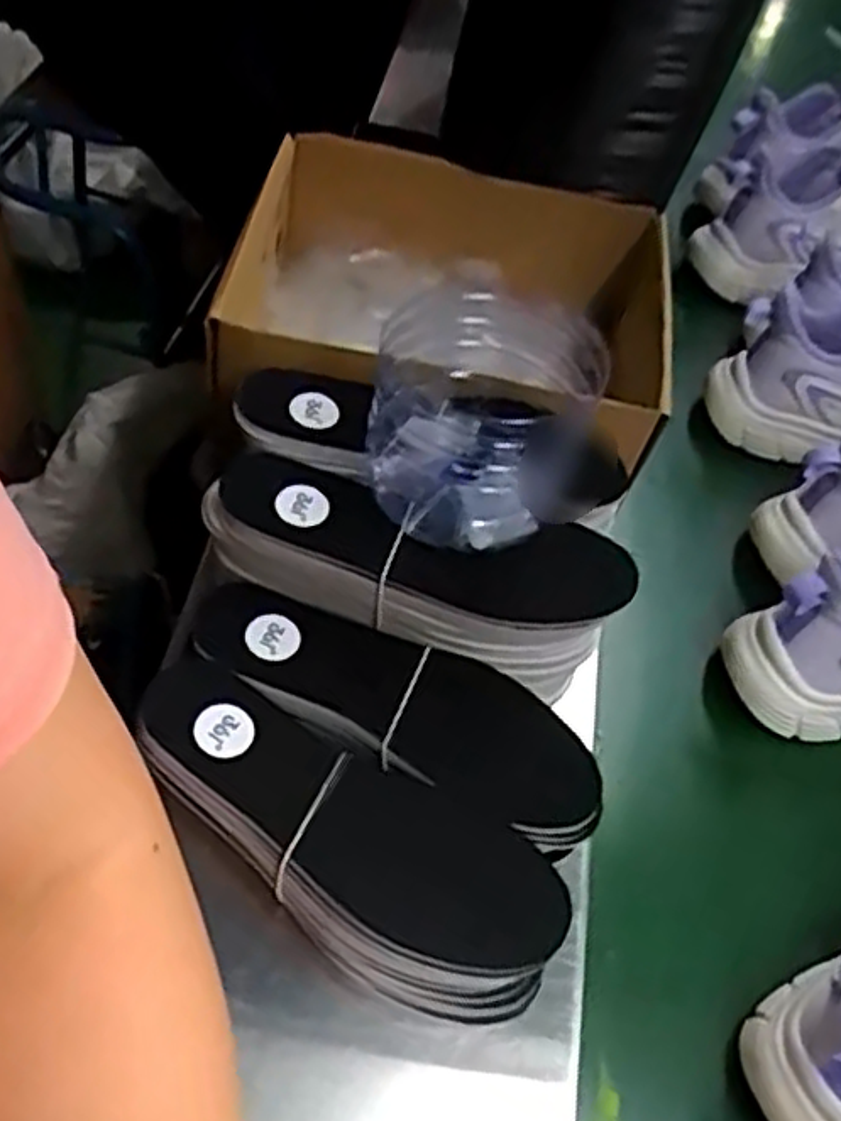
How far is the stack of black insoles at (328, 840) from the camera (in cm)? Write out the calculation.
Edges: (138, 727), (552, 959)
Physical size ≈ 21.4 cm
Apparent size = √((552 − 138)² + (959 − 727)²) = 475 px
Focal length ≈ 1000 px
Depth = focal length × physical size / apparent size = 1000 × 21.4 / 475 = 45.1 cm
